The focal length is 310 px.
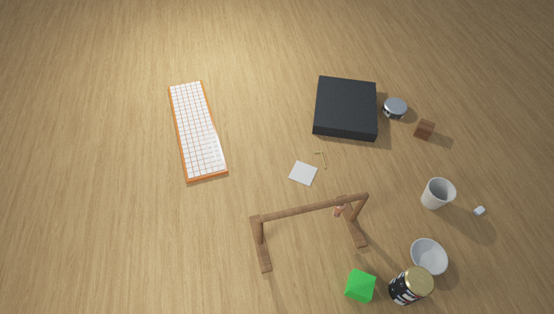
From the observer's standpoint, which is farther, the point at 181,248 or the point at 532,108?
the point at 532,108

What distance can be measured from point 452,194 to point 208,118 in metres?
0.799

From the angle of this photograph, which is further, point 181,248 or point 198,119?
point 198,119

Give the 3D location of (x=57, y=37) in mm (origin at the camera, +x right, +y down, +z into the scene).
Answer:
(-940, -511, 1331)

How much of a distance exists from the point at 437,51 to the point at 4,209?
1.670 metres

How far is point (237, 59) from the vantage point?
1.288 m

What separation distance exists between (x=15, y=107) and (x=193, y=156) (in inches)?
27.25

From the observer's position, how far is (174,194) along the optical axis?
925 millimetres

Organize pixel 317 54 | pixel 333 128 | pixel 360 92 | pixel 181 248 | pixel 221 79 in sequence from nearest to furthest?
pixel 181 248, pixel 333 128, pixel 360 92, pixel 221 79, pixel 317 54

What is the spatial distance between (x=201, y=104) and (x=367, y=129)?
587 millimetres

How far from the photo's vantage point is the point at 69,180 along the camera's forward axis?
0.940 m

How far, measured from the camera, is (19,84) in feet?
3.824

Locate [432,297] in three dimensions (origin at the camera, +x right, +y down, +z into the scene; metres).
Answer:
(0.393, 0.355, 0.784)

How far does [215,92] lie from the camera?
117.4 cm

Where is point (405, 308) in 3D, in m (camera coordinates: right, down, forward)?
(0.317, 0.374, 0.768)

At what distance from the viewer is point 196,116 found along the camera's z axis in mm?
1081

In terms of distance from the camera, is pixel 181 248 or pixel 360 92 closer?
pixel 181 248

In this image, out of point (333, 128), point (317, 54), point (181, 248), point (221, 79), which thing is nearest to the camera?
point (181, 248)

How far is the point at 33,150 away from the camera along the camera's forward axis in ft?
3.276

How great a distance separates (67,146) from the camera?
1.010m

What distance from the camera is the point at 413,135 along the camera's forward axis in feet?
3.541

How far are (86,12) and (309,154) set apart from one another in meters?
1.264

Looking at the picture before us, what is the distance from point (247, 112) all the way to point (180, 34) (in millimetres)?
554
